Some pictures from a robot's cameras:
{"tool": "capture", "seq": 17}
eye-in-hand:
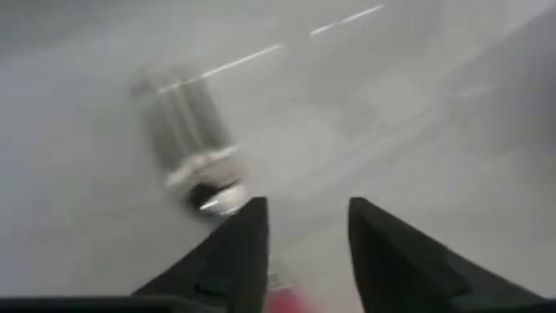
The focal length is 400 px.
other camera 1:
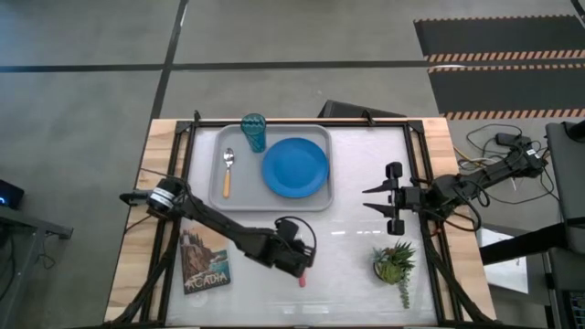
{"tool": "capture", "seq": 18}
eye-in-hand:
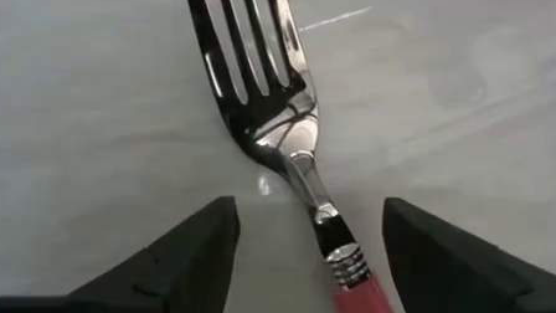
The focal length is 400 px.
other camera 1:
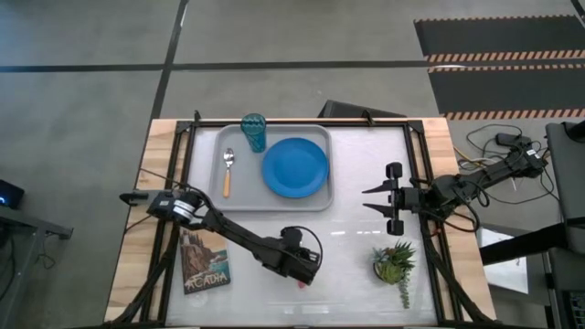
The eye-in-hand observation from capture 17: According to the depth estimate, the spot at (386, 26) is 17.9cm from the camera.
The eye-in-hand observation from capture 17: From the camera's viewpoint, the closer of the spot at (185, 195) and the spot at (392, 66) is the spot at (185, 195).
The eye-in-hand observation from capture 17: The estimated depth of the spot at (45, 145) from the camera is 13.0cm.
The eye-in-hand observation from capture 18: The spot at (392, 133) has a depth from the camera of 10.6cm.
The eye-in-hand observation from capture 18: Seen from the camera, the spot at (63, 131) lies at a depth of 9.2cm.
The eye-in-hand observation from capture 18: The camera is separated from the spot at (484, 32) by 10.8cm.
